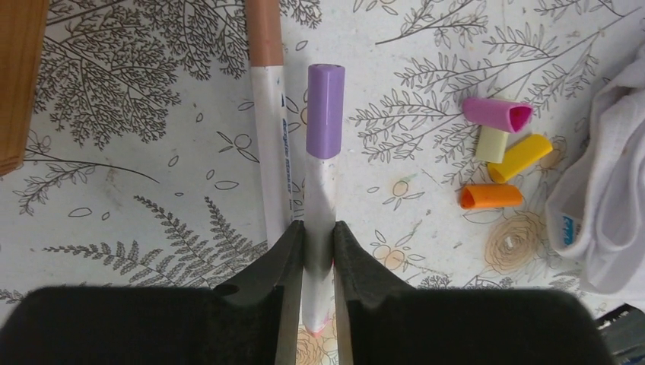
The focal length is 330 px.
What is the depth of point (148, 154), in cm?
13.2
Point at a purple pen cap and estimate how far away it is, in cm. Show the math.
Pixel: (500, 114)
Opposite edges: (463, 110), (530, 119)
Size in the image = √((530 - 463)² + (119 - 110)²) = 68 px
Physical size ≈ 3.0 cm
Distance from the camera = focal length × physical size / size in the image = 330 × 3.0 / 68 = 14.6 cm
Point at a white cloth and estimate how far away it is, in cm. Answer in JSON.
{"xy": [601, 185], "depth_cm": 16.7}
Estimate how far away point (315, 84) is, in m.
0.107
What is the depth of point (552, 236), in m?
0.177
